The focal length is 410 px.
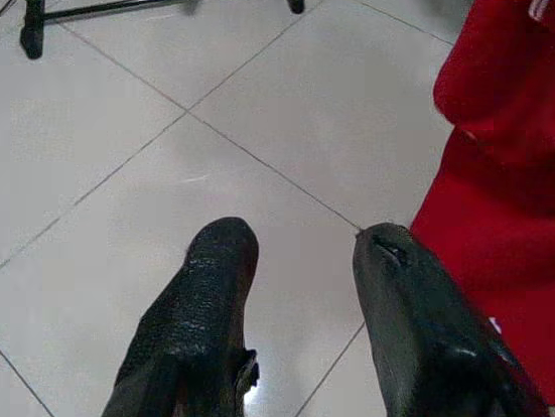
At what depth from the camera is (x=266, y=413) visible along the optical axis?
0.622m

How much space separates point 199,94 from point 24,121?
38.5cm

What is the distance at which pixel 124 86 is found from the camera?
3.024 ft

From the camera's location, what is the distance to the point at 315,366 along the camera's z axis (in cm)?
65.5

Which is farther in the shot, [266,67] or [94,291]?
[266,67]

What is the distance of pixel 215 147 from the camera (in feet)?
2.807

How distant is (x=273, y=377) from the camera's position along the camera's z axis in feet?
2.119

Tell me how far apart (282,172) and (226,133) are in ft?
0.505

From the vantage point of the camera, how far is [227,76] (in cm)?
94.0

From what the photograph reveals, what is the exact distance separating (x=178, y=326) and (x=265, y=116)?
86.0 centimetres

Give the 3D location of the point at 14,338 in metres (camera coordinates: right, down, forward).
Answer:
(-0.443, 0.220, 0.669)

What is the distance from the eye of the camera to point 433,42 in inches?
39.38

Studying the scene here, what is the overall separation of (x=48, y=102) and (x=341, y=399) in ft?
2.806

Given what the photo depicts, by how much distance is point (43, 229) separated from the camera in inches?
30.13

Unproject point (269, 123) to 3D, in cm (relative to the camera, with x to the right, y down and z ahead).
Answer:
(-1.9, -18.5, 88.6)

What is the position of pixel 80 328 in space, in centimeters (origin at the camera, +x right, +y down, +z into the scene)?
(-33.7, 20.5, 68.1)

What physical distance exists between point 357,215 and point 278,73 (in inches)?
15.47

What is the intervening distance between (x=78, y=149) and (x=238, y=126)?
0.341m

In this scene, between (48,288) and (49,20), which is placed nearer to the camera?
(48,288)

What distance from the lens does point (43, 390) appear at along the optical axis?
0.635 m
